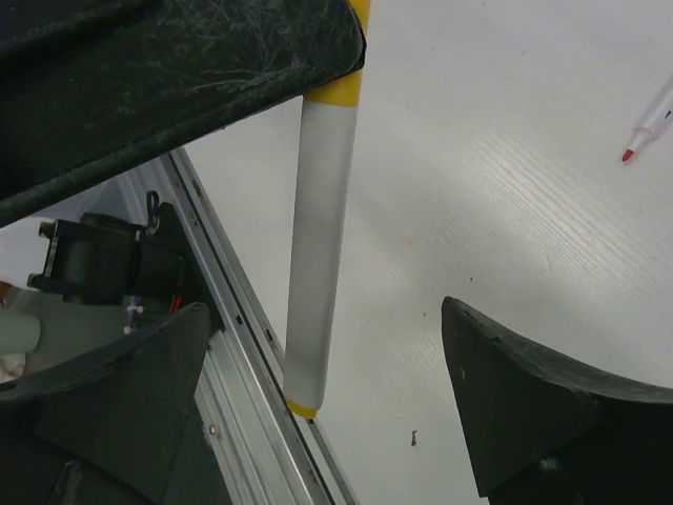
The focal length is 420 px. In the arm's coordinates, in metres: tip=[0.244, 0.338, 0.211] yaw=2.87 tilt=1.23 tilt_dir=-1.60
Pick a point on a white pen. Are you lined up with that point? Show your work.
White pen: at (657, 116)
Spot straight below the gripper: (323, 309)
Gap right in the picture: about 0.127 m
Gap up in the picture: about 0.125 m
Picture right, in the arm's axes = (cos(yaw), sin(yaw)) = (cos(2.87), sin(2.87)) = (-0.963, 0.268)
Picture up, in the arm's axes = (-sin(yaw), cos(yaw)) = (-0.268, -0.963)
Move = gap right * picture right + gap up * picture up = 0.127 * (-0.963, 0.268) + 0.125 * (-0.268, -0.963) = (-0.156, -0.086) m
New position = tip + move = (0.244, 0.338) + (-0.156, -0.086) = (0.088, 0.252) m
Length of the move = sqrt((-0.156)^2 + (-0.086)^2) = 0.178 m
Lined up (within 0.02 m)? 0.178 >= 0.02, so no
